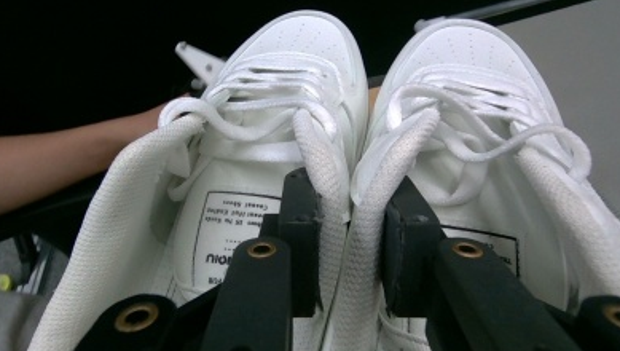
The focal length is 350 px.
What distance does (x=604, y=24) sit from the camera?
12.46 inches

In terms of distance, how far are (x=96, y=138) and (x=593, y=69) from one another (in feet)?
1.73

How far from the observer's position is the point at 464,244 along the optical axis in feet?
0.24

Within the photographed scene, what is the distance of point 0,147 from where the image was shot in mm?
422

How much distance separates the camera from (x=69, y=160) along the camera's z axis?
0.43m

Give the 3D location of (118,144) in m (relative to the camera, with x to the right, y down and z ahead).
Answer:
(-0.235, -0.038, 0.429)

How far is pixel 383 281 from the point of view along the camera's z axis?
0.286 ft

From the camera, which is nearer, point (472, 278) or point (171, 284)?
point (472, 278)

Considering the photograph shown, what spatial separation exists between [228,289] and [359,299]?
0.04 metres

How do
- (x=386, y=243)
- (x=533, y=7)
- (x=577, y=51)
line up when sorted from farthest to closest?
(x=533, y=7)
(x=577, y=51)
(x=386, y=243)

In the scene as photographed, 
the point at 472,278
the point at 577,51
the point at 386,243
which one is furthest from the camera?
the point at 577,51

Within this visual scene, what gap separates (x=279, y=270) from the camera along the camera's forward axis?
64 mm

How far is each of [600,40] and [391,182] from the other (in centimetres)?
34.9

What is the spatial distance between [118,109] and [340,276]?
63.5cm

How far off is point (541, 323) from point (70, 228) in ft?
1.95

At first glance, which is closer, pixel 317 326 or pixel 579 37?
pixel 317 326

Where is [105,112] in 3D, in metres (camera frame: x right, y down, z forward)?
(-0.353, -0.109, 0.604)

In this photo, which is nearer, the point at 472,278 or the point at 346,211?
the point at 472,278

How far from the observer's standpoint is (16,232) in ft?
1.55

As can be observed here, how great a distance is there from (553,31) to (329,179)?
0.35 m

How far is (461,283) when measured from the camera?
0.199 feet

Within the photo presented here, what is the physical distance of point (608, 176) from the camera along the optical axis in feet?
0.79

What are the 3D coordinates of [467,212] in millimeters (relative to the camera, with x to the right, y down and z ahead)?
(59, 14, 127)
